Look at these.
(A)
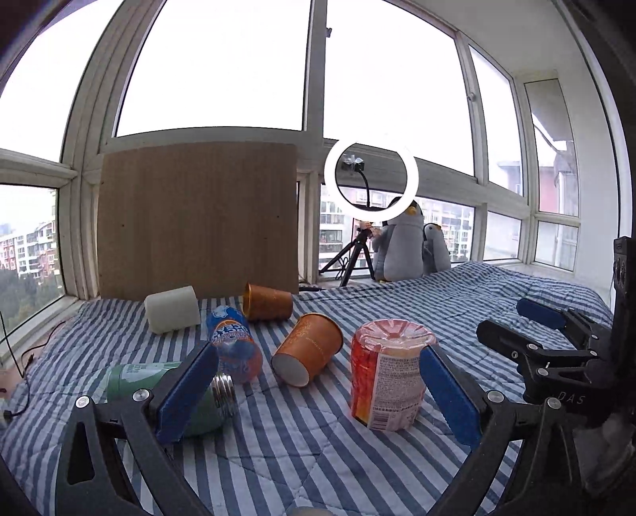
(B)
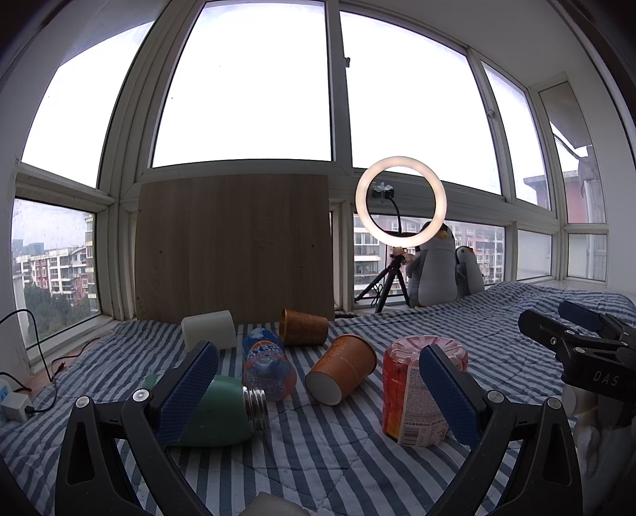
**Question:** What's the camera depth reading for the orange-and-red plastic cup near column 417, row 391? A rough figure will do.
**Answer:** About 18 cm

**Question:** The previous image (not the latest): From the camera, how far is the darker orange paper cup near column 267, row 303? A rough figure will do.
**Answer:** About 42 cm

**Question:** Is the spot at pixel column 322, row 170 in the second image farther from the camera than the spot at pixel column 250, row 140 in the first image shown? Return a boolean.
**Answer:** True

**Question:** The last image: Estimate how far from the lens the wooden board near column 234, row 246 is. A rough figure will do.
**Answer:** About 60 cm

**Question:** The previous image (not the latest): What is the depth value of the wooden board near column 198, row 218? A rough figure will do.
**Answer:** About 54 cm

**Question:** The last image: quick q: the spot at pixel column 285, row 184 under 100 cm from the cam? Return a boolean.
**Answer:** True

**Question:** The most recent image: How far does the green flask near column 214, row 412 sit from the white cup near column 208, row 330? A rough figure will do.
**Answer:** About 25 cm

